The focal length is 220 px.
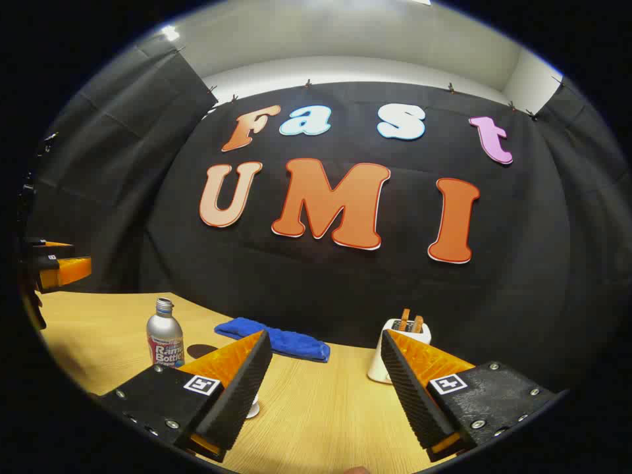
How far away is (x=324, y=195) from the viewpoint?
0.681m

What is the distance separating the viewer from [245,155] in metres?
0.854

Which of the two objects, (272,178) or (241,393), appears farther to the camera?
(272,178)

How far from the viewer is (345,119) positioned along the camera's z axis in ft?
2.474

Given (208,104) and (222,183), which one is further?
(208,104)

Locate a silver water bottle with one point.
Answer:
(164, 334)

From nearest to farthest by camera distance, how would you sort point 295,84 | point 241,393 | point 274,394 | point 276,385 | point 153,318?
1. point 241,393
2. point 153,318
3. point 274,394
4. point 276,385
5. point 295,84

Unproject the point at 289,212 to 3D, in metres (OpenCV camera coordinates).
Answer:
(-0.091, -0.093, 0.711)

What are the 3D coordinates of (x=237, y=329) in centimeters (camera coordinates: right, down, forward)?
(-24.5, 32.2, 56.1)

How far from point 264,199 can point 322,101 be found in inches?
25.52

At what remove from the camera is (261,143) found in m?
0.848

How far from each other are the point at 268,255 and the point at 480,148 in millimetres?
901

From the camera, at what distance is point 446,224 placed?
520 mm

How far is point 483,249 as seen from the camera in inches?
18.35

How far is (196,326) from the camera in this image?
549 mm

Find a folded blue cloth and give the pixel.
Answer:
(274, 339)

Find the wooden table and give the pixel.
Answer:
(322,421)

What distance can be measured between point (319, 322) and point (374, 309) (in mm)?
187

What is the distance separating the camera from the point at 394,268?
57.4 centimetres

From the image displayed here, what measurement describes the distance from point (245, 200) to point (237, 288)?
38.0cm
